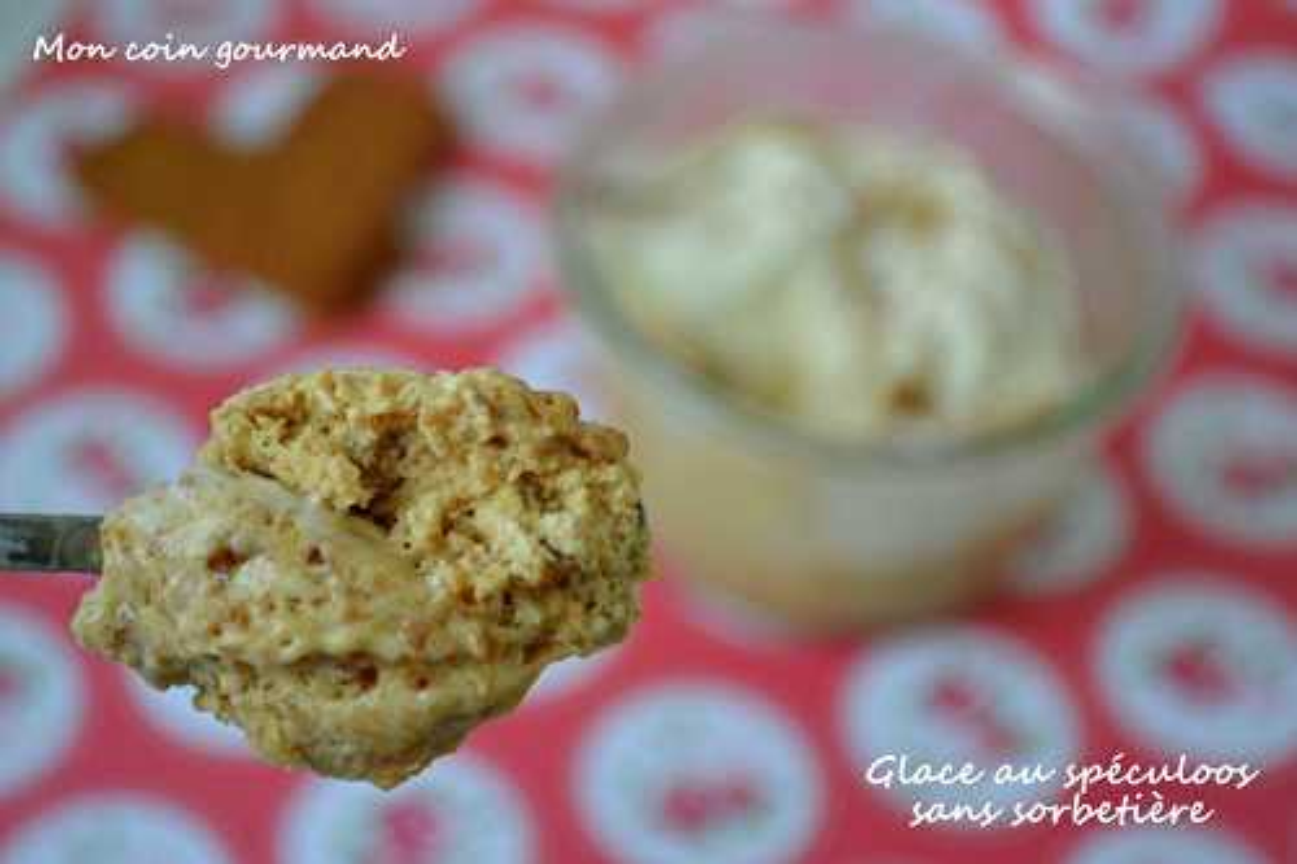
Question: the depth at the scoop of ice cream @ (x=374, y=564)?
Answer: 21.2 cm or so.

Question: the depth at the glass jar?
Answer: 33.6 cm or so.

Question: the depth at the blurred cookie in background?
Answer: 38.4 cm or so.

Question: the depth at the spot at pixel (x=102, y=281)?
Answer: 37.9 cm or so.

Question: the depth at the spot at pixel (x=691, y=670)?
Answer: 35.4 cm or so.

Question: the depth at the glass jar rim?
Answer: 33.0 cm or so.

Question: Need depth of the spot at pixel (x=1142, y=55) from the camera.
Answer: It's about 40.9 cm away.

